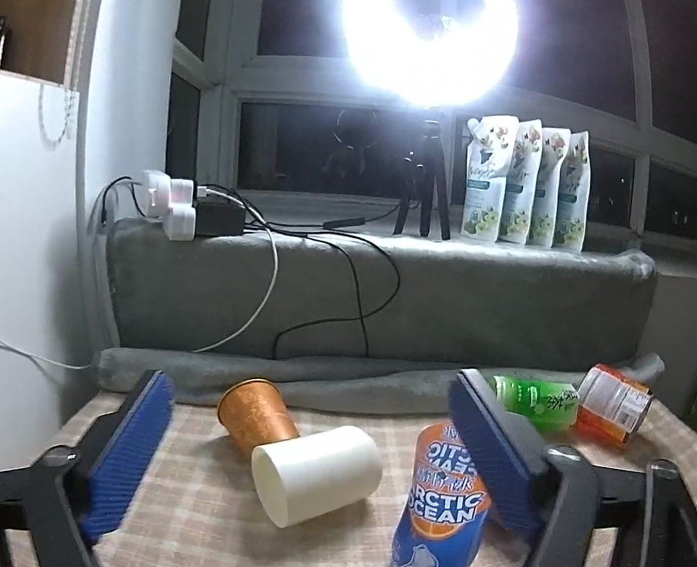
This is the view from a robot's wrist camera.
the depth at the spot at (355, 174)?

1253 mm

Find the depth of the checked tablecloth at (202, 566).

231 mm

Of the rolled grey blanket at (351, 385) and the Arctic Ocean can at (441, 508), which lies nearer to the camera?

the Arctic Ocean can

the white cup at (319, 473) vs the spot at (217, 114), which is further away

the spot at (217, 114)

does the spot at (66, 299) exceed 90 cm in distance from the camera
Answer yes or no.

no

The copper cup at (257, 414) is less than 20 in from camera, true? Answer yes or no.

yes

